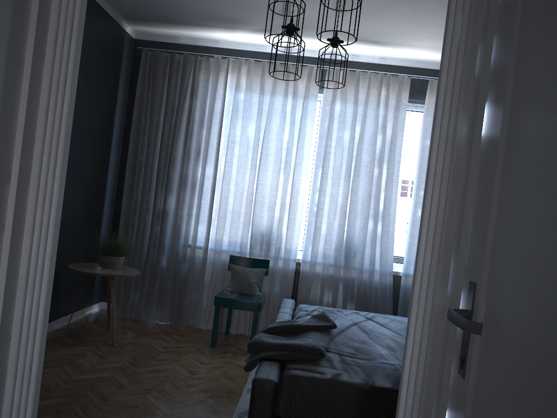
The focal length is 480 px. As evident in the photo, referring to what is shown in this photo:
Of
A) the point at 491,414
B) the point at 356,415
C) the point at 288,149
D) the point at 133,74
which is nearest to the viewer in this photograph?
the point at 491,414

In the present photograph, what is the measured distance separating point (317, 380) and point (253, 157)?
3.04 meters

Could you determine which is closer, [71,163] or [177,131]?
[71,163]

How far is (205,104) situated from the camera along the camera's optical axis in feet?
16.3

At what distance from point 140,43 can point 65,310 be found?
113 inches

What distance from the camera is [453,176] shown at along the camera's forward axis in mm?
1186

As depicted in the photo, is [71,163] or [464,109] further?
[71,163]

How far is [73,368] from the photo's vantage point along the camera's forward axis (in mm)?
3420

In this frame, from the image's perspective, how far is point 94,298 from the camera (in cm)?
504

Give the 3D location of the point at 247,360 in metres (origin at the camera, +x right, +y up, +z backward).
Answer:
(-0.15, -0.71, -2.39)

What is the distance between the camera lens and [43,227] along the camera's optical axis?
129 centimetres

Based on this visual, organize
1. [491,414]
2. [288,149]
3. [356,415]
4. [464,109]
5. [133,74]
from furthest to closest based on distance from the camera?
[133,74]
[288,149]
[356,415]
[464,109]
[491,414]

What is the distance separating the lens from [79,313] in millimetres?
4730

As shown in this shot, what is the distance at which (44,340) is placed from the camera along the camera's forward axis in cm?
133

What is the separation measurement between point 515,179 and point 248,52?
459 cm

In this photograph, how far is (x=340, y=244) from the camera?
479 centimetres

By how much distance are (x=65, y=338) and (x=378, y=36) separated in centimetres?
384

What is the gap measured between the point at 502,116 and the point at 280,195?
388 cm

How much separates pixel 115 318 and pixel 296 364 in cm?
230

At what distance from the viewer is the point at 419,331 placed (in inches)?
48.0

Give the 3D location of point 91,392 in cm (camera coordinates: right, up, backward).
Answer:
(-119, -111, -305)

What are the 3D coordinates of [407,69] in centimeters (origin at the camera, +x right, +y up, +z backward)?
(134, 152, -501)

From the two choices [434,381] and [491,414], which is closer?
[491,414]
